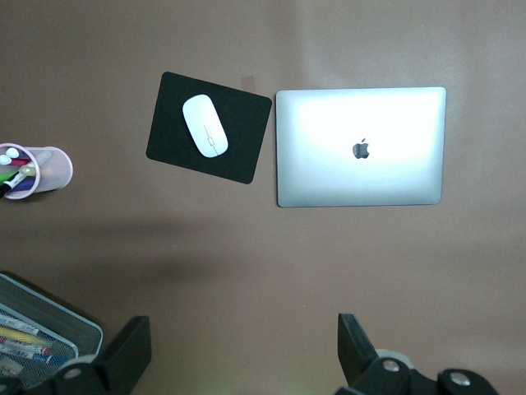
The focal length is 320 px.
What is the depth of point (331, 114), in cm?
57.3
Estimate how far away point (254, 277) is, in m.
0.627
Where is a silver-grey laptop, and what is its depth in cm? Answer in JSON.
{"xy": [357, 147], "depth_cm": 57.9}
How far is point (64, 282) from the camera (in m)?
0.642
